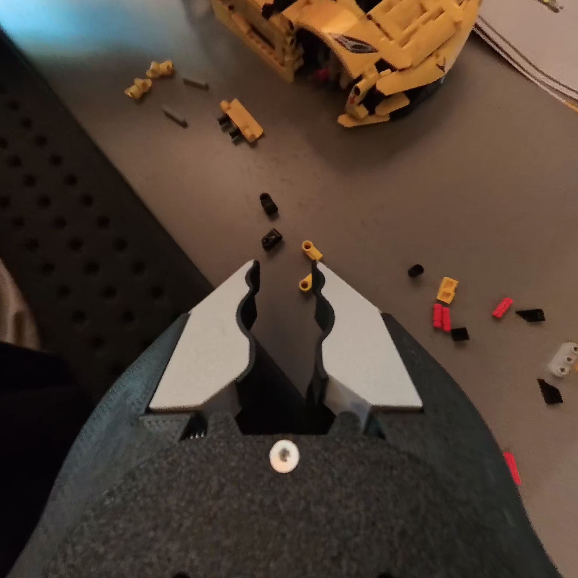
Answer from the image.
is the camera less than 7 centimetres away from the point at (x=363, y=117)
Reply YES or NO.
NO.
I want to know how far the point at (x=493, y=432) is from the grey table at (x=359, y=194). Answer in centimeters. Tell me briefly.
Roughly 17.7 centimetres in a straight line.
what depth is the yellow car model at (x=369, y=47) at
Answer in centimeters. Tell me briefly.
About 15.1 centimetres from the camera.
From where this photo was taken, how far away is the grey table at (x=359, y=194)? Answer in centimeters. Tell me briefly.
I'd say 18.1 centimetres.
